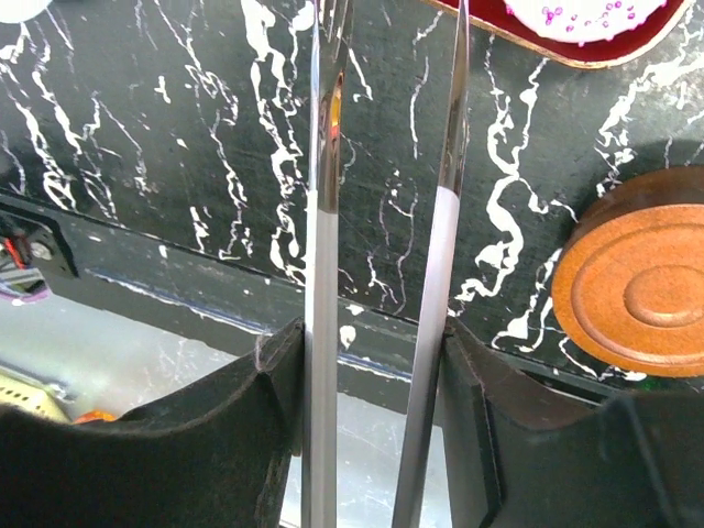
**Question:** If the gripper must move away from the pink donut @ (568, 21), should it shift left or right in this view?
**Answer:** left

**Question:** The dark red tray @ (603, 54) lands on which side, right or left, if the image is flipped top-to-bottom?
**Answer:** right

